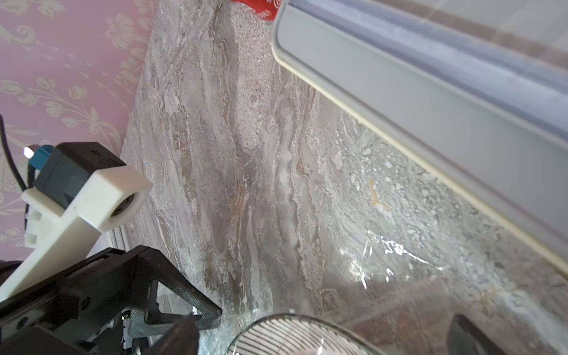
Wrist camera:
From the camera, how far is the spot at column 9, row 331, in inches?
6.5 inches.

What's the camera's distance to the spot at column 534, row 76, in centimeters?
5.6 centimeters.

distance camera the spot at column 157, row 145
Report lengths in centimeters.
41.3 centimeters.

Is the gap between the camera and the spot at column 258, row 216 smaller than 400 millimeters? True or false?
True.

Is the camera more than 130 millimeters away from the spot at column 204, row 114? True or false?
True.

